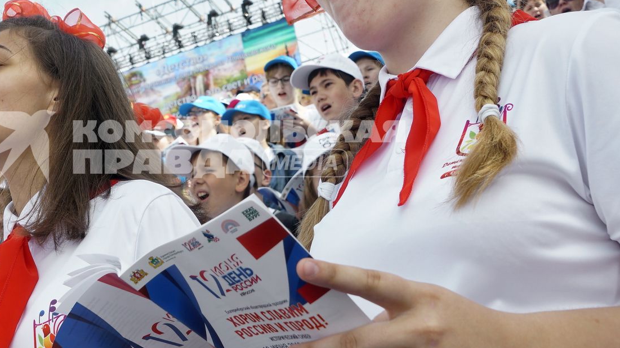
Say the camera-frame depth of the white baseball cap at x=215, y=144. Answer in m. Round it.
2.6 meters

